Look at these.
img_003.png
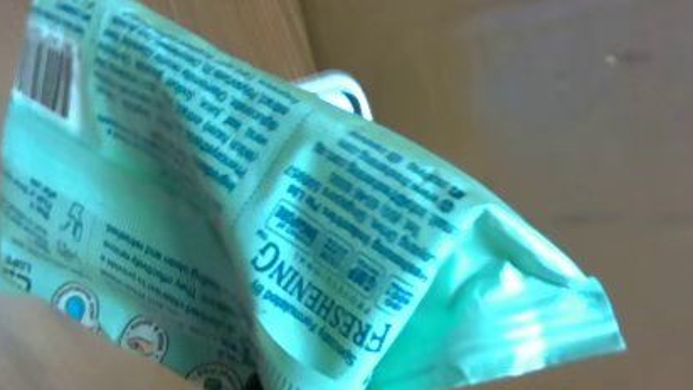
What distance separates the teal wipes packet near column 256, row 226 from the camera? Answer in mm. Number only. 79
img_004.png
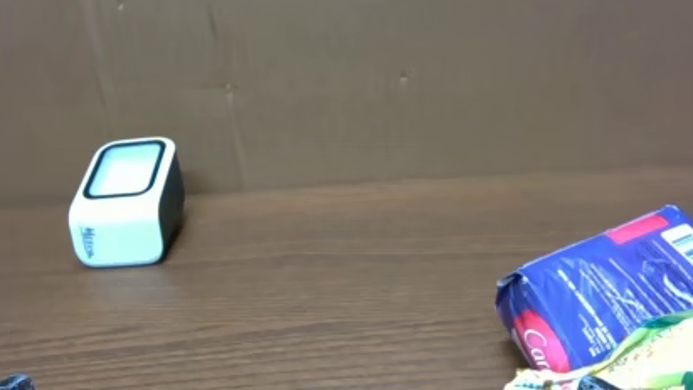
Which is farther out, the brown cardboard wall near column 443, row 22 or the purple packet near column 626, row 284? brown cardboard wall
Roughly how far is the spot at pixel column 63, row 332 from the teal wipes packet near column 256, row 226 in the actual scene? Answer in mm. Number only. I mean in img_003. 273
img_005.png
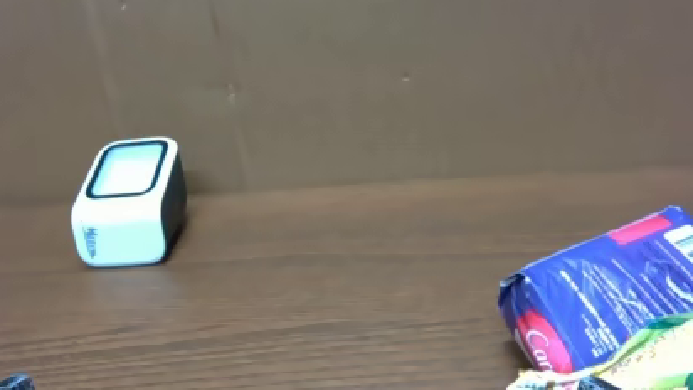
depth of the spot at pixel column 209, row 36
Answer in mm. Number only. 587
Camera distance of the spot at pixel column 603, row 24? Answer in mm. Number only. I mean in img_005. 564
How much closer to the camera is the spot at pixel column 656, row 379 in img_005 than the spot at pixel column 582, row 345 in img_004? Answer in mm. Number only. 60
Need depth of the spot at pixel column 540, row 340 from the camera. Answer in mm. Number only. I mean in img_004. 302
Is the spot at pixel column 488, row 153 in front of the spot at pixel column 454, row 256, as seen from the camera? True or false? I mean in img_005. false
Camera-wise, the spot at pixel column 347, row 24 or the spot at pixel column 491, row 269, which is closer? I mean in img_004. spot at pixel column 491, row 269
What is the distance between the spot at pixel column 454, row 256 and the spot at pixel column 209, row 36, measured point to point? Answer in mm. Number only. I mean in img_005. 349
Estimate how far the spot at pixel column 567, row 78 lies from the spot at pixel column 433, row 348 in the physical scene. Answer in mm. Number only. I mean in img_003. 312
